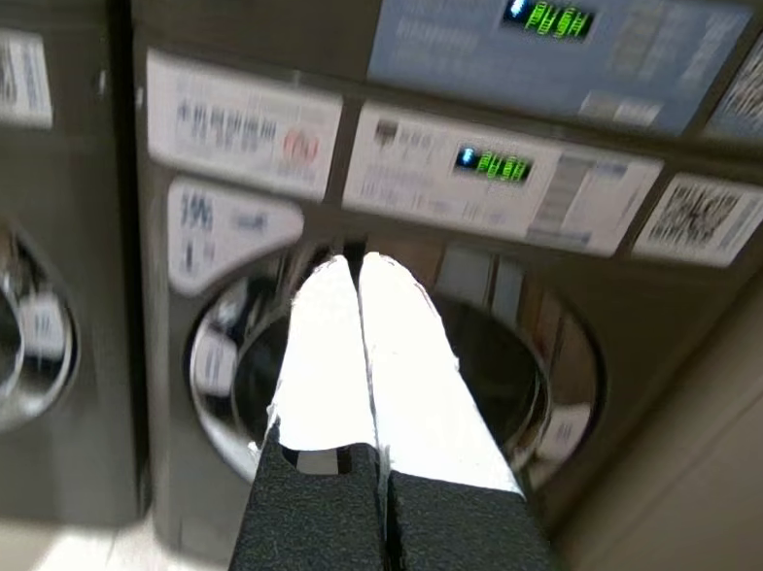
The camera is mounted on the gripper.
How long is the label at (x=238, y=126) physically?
close to 7.5 inches

